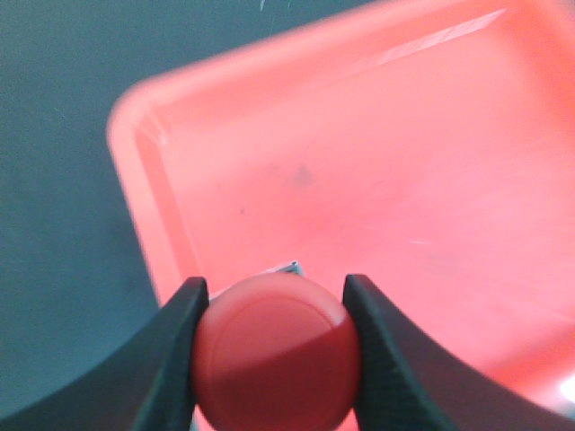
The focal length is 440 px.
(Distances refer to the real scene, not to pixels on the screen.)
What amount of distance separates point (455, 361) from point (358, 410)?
0.032 metres

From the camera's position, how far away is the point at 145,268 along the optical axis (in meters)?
0.279

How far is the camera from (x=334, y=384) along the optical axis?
71 mm

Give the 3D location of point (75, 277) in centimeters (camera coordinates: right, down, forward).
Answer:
(-12.6, 5.1, 27.8)

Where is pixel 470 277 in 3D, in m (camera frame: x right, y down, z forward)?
(0.118, 0.050, 0.274)

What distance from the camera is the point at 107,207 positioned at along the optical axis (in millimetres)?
290

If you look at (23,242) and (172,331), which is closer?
(172,331)

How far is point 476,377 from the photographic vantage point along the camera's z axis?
2.82 inches

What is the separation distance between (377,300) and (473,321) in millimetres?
200

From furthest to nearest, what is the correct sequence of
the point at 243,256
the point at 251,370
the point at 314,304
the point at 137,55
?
1. the point at 137,55
2. the point at 243,256
3. the point at 314,304
4. the point at 251,370

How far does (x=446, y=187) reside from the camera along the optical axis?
0.292 meters

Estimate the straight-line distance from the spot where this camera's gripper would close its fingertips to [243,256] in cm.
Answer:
16.0

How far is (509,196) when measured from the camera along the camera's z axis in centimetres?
29.0

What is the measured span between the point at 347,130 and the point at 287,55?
0.210 ft

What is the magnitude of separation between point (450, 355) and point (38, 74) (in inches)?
13.26

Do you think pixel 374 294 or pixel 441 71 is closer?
pixel 374 294

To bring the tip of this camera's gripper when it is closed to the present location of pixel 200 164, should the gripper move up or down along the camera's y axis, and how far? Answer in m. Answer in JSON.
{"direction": "up", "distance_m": 0.051}

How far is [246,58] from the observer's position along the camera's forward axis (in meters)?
0.287

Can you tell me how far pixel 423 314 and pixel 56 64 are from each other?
0.998 feet

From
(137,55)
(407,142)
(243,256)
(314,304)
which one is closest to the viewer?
(314,304)

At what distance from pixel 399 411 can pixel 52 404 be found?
50 millimetres

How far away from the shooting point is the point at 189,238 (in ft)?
0.925

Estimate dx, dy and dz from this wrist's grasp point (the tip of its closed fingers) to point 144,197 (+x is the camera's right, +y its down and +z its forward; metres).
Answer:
(-0.079, -0.029, 0.140)

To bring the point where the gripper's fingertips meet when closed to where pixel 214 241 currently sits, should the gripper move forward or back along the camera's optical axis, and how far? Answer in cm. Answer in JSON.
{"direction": "forward", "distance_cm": 16.1}

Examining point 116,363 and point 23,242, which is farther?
point 23,242

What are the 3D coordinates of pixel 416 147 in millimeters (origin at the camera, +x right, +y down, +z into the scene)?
(93, -33, 301)

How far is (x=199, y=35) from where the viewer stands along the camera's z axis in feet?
1.084
